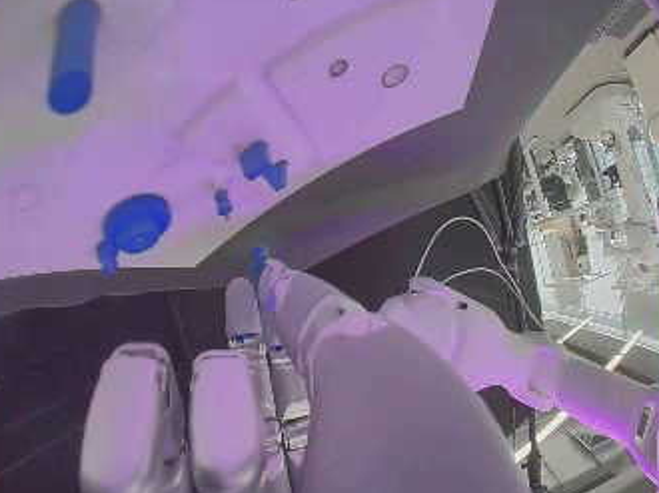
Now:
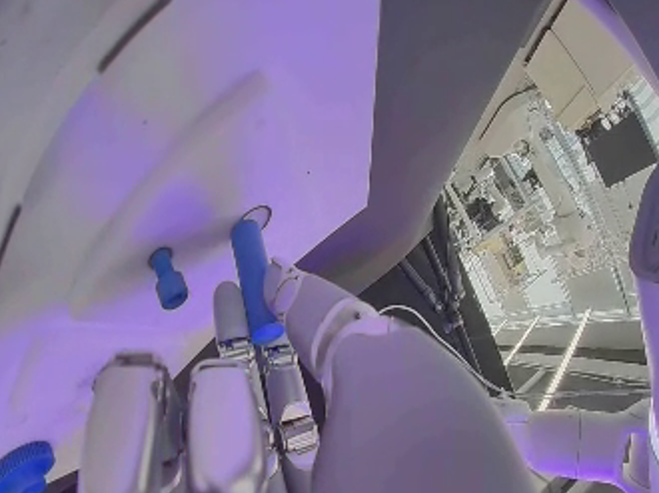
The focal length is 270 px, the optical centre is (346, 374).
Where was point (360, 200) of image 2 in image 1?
[460, 99]
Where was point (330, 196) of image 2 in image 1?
[442, 83]
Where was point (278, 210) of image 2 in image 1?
[409, 73]
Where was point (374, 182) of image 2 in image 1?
[473, 88]
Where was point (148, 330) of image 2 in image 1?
[294, 123]
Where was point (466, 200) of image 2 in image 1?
[542, 172]
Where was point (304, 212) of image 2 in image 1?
[422, 86]
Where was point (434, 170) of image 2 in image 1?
[520, 102]
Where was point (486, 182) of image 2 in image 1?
[565, 161]
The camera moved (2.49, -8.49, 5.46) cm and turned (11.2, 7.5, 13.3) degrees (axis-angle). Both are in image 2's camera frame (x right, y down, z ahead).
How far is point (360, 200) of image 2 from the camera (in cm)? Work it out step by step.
Same point in image 1: (460, 99)
Lens distortion: too large to triangulate
Depth by eye ≈ 21.3 cm
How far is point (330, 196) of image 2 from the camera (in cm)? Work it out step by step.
Same point in image 1: (442, 83)
Lens distortion: too large to triangulate
Depth by eye ≈ 17.4 cm
